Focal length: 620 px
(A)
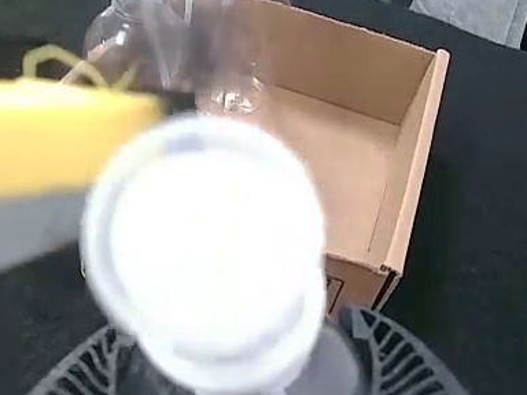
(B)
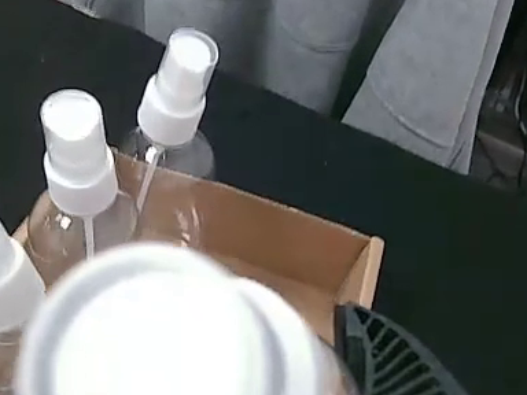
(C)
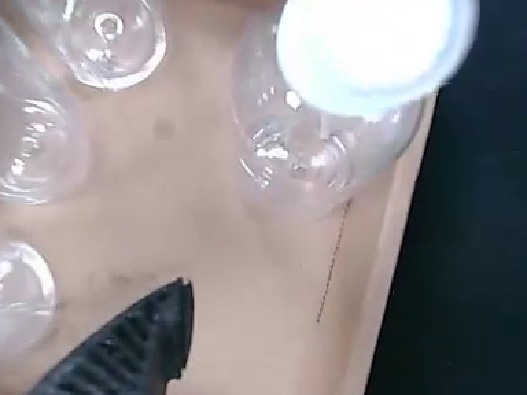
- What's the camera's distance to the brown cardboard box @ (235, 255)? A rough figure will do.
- About 8 inches
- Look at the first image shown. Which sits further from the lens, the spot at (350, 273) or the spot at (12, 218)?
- The spot at (350, 273)
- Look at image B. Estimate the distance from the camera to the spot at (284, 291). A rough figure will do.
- About 13 inches
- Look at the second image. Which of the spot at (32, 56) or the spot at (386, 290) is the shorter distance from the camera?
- The spot at (386, 290)
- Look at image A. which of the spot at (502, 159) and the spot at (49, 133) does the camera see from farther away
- The spot at (502, 159)
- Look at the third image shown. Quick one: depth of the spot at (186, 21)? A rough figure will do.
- About 9 inches
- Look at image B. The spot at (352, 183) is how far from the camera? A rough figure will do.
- About 15 inches
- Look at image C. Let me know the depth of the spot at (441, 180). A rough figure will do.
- About 9 inches
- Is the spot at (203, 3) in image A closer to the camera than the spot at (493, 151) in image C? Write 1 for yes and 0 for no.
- 0
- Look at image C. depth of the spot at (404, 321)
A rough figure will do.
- About 8 inches
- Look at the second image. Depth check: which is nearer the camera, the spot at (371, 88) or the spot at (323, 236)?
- The spot at (323, 236)
